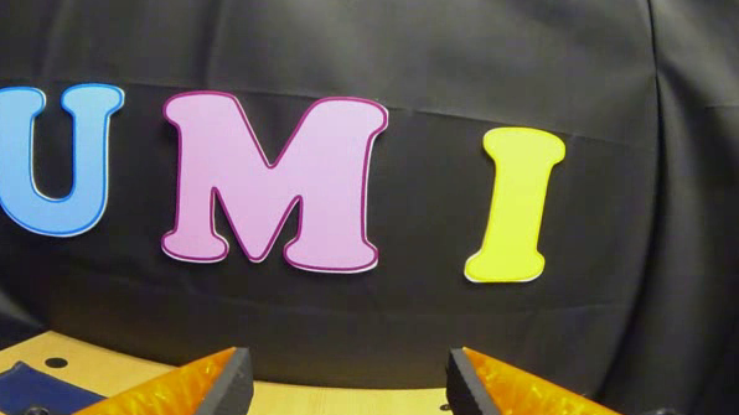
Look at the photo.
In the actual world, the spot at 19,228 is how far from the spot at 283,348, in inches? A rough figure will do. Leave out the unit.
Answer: 21
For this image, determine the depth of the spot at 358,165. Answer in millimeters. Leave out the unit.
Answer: 572
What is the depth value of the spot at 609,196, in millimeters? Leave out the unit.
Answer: 655
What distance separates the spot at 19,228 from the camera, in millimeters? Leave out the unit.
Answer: 500
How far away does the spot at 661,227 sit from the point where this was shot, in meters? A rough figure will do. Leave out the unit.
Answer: 0.66
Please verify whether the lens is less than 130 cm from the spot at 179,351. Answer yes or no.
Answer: Yes
